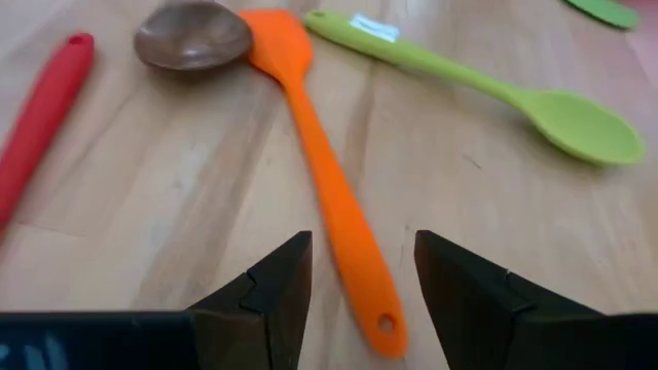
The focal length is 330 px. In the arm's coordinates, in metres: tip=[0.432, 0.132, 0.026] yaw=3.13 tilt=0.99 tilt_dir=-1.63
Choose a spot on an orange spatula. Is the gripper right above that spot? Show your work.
Orange spatula: pixel (327, 195)
Spot straight below the gripper: (354, 269)
Error right in the image ≈ -0.011 m
Error up in the image ≈ 0.032 m
Image right, in the arm's axes = (cos(yaw), sin(yaw)) = (cos(3.13), sin(3.13)) = (-1.000, 0.012)
Image up, in the arm's axes = (-sin(yaw), cos(yaw)) = (-0.012, -1.000)
Move = error right × image right + error up × image up = -0.011 × (-1.000, 0.012) + 0.032 × (-0.012, -1.000) = (0.011, -0.032) m
Target = tip + move = (0.432, 0.132) + (0.011, -0.032) = (0.443, 0.100) m
Distance to move = √(0.011² + (-0.032)²) = 0.034 m
Lined up (within 0.02 m)? 0.034 ≥ 0.02, so no
